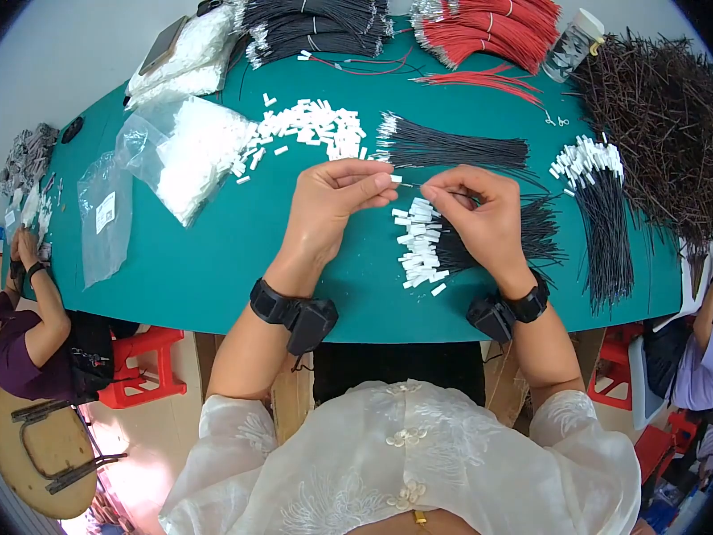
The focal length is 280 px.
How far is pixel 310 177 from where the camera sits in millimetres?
252

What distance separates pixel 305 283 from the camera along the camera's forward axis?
0.269 metres

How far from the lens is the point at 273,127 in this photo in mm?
350

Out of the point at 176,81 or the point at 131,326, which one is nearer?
the point at 176,81

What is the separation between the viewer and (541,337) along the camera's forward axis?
250mm

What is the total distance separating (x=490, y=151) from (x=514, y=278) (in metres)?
0.206

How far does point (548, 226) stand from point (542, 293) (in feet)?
0.469

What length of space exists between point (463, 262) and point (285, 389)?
2.189ft

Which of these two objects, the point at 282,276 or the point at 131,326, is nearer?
the point at 282,276

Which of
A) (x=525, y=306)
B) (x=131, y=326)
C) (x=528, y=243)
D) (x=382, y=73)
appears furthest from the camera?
(x=131, y=326)

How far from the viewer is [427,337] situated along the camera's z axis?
1.088 ft

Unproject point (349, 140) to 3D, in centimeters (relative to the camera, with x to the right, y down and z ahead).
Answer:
(-0.9, -17.2, 34.4)

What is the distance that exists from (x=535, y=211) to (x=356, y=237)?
0.258m

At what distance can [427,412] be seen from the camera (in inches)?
10.69

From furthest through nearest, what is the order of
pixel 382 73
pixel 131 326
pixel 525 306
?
1. pixel 131 326
2. pixel 382 73
3. pixel 525 306

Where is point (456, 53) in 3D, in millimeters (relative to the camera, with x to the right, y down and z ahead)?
(167, -356, 331)

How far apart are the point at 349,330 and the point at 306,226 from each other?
153mm

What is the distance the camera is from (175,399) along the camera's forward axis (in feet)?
3.189

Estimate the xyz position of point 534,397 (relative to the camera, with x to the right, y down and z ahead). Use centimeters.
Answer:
(24.2, 17.3, 28.2)

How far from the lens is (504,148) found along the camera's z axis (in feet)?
1.086

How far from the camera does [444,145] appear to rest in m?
0.335

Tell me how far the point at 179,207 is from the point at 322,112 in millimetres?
245

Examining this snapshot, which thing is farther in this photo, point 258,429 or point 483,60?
point 483,60
